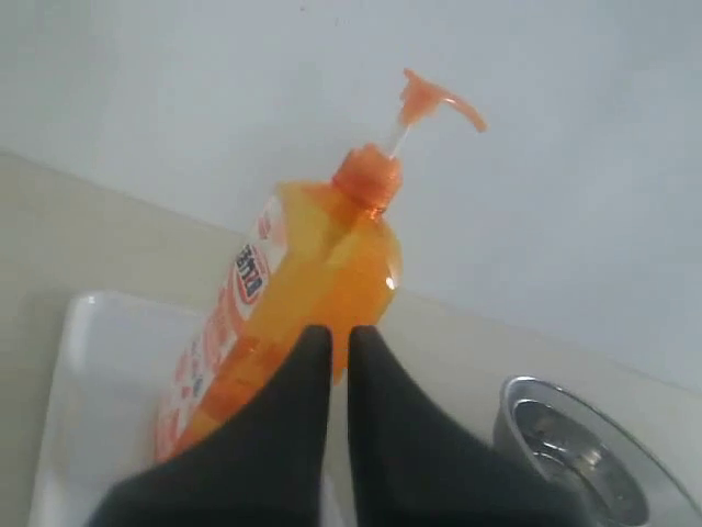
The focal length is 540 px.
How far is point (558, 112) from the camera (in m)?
0.692
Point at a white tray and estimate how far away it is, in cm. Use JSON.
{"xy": [94, 351], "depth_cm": 41.8}
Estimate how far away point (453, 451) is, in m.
0.075
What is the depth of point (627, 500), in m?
0.501
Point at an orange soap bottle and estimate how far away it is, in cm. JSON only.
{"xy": [296, 295], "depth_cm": 29.9}
